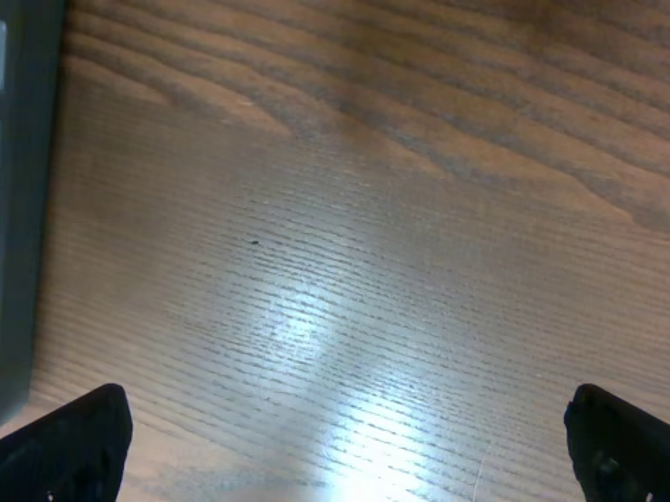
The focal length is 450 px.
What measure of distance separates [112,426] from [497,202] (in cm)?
17.6

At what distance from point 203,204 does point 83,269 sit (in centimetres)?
7.9

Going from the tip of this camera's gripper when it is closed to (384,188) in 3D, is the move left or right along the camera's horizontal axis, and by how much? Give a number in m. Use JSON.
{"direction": "right", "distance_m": 0.022}

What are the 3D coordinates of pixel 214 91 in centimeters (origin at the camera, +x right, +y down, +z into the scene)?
(-5.6, -7.4, 21.2)

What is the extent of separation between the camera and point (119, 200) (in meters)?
0.232

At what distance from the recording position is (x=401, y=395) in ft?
0.777

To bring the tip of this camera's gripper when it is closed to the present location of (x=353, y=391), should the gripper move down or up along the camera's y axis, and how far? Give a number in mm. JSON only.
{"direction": "down", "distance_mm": 41}

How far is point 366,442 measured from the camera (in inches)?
9.70

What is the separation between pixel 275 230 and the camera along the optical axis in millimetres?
225

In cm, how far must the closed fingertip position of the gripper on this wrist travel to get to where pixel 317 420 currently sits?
16.3

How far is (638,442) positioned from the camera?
0.230ft

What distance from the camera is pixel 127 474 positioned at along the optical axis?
274 millimetres

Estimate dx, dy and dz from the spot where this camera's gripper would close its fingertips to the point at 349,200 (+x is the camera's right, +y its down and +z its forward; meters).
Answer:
(0.006, -0.058, 0.121)

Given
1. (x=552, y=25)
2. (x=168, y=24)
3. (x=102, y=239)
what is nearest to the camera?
(x=552, y=25)

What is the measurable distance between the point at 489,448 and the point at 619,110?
17.6 cm

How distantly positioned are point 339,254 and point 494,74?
107 millimetres

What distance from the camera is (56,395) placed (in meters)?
0.267

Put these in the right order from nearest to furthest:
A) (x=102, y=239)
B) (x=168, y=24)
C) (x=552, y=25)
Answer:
1. (x=552, y=25)
2. (x=168, y=24)
3. (x=102, y=239)

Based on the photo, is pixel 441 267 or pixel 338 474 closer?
pixel 441 267

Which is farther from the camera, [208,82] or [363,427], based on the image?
[363,427]

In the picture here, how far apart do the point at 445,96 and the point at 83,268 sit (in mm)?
205

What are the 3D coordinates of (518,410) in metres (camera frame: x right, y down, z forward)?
(0.095, 0.082, 0.230)

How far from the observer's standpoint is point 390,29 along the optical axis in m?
0.195

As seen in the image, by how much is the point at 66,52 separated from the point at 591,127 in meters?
0.244

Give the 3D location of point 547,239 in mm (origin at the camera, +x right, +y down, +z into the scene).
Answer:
(99, -5, 208)

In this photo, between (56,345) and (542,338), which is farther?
(56,345)

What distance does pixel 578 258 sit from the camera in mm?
208
